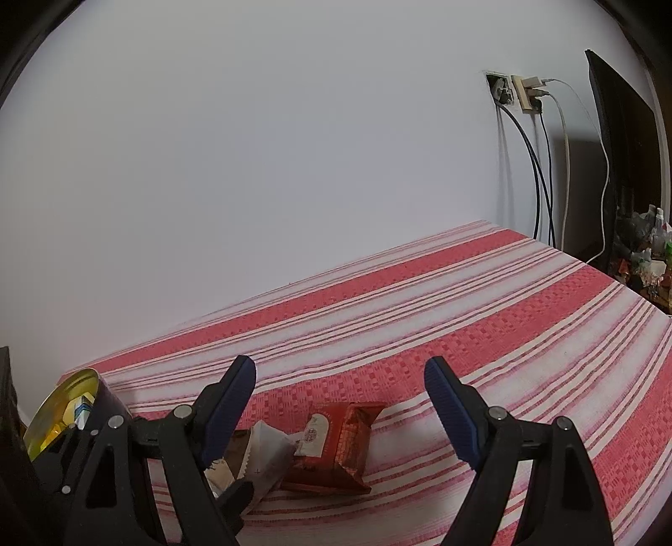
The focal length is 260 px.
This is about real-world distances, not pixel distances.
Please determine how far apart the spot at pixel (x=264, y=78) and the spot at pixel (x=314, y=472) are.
Around 16.5 inches.

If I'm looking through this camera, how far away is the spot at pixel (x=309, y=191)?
It's 13.7 inches away.

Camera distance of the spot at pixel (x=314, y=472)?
It's 4.5 inches away.

